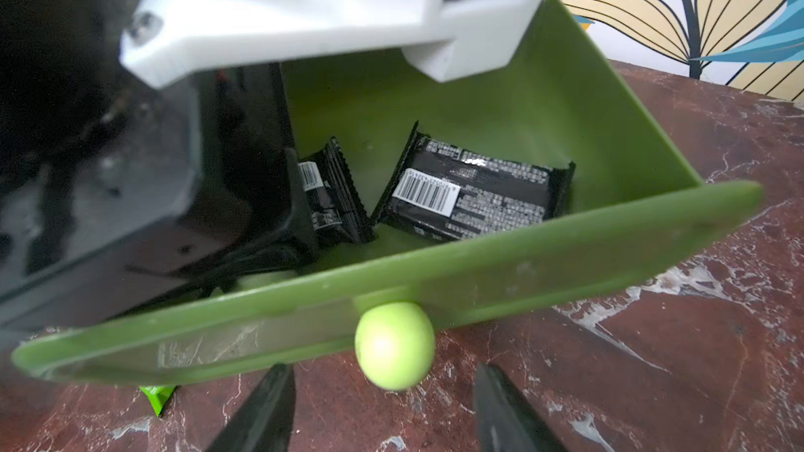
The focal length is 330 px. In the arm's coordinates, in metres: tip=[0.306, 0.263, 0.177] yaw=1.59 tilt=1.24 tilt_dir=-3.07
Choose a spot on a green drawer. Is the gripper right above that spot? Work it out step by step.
Green drawer: pixel (582, 232)
Where the gripper would land: (384, 380)
Error right in the image: about 0.049 m
Error up in the image: about 0.016 m
Image right, in the arm's axes = (cos(yaw), sin(yaw)) = (cos(1.59), sin(1.59)) = (-0.019, 1.000)
Image up, in the arm's axes = (-sin(yaw), cos(yaw)) = (-1.000, -0.019)
Move = error right * image right + error up * image up = 0.049 * (-0.019, 1.000) + 0.016 * (-1.000, -0.019) = (-0.017, 0.049) m
Target = tip + move = (0.306, 0.263) + (-0.017, 0.049) = (0.289, 0.312) m
Length of the move = sqrt((-0.017)^2 + 0.049^2) = 0.052 m
Lined up (within 0.02 m)? 0.052 >= 0.02, so no
